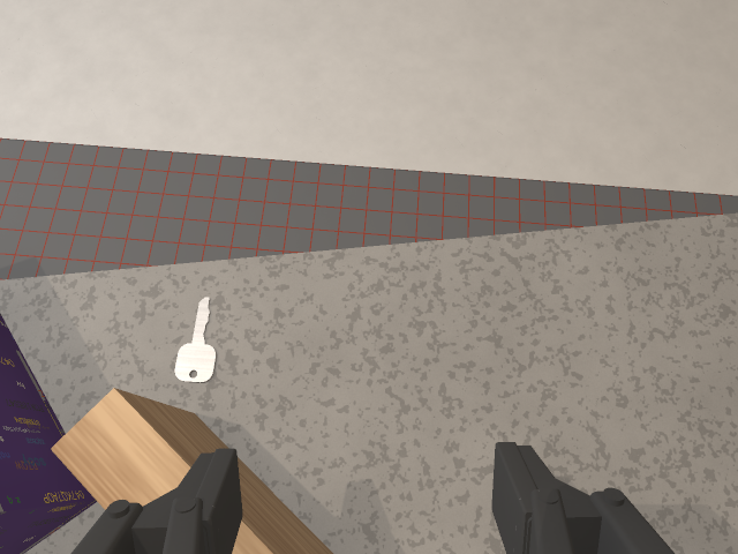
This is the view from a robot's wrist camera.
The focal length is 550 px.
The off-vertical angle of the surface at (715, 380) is 90°.
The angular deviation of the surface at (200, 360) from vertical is 90°.
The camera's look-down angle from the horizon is 71°.
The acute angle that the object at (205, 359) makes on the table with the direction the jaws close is 84°.
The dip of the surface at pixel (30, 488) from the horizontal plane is 90°.
